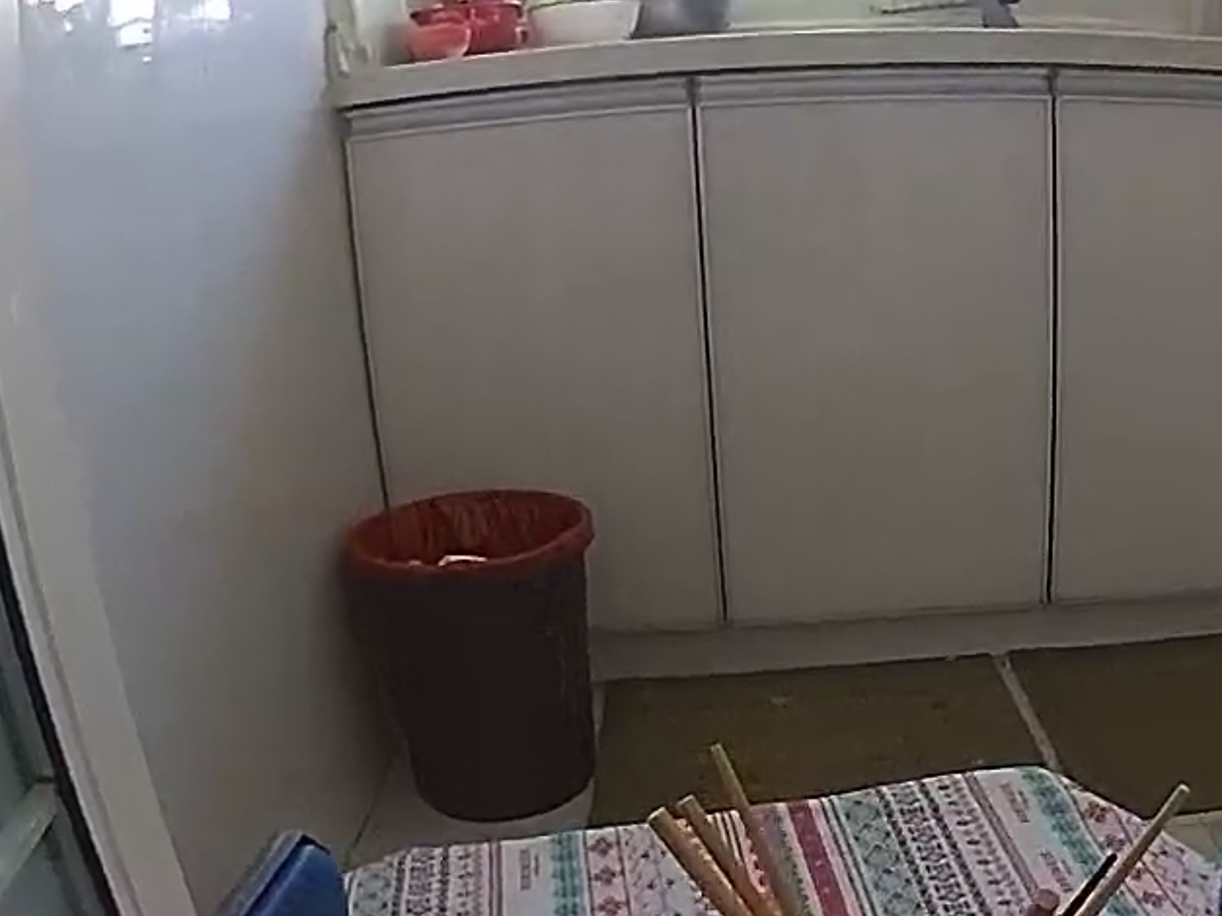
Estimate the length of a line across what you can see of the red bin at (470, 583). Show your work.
True span ≈ 23.3 cm
Edge pixels: (367, 654), (587, 654)
Span in pixels = 587 − 367 = 220 px
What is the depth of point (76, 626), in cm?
48.6
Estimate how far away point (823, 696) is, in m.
1.449
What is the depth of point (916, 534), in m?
1.452
